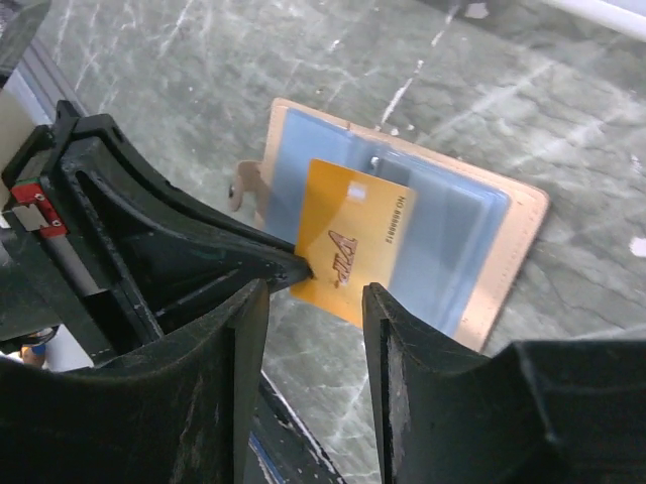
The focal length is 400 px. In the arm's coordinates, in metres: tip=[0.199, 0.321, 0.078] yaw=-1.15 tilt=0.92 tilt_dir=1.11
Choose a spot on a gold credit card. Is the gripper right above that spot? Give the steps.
Gold credit card: pixel (355, 214)
Spot straight below the gripper: (401, 254)
Offset right in the image ≈ -0.020 m
Offset up in the image ≈ 0.018 m
Image right, in the arm's axes = (cos(yaw), sin(yaw)) = (cos(-1.15), sin(-1.15)) = (0.408, -0.913)
Image up, in the arm's axes = (-sin(yaw), cos(yaw)) = (0.913, 0.408)
Move = offset right × image right + offset up × image up = -0.020 × (0.408, -0.913) + 0.018 × (0.913, 0.408) = (0.008, 0.026) m
Goal = tip + move = (0.199, 0.321) + (0.008, 0.026) = (0.207, 0.347) m
Length of the move = √(0.008² + 0.026²) = 0.027 m
Lined up (within 0.02 m)? 0.027 ≥ 0.02, so no
